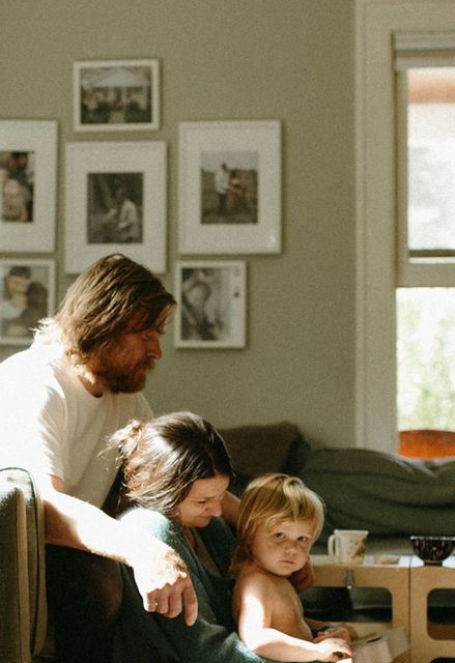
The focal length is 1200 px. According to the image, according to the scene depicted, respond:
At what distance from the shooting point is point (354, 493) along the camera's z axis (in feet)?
12.7

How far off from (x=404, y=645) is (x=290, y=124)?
2288 millimetres

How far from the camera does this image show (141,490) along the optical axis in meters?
2.44

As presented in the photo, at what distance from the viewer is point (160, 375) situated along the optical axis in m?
4.36

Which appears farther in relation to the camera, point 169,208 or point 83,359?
point 169,208

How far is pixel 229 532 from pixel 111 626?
0.43 m

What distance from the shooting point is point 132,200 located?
4401 mm

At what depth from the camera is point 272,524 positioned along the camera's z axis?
2489 mm

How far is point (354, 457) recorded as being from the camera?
3.97 m

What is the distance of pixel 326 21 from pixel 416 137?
0.53m

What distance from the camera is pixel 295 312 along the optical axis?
437 cm

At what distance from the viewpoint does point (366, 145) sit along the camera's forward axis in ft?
14.4

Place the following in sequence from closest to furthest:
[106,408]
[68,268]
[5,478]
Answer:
[5,478], [106,408], [68,268]

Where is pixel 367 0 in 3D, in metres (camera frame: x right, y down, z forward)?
(0.50, -1.19, 4.43)

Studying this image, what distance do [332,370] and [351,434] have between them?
0.79ft

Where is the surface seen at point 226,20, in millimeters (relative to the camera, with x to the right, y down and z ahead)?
(-5, -1131, 4455)

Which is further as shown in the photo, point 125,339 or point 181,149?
point 181,149

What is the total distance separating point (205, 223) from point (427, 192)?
0.82 metres

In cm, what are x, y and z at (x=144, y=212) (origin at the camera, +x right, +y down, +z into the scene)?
(-30, -43, 439)

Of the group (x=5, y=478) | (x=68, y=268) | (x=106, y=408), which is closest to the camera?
(x=5, y=478)

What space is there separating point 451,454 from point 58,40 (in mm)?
2079

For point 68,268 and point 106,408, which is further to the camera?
point 68,268

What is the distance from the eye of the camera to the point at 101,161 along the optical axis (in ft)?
14.5
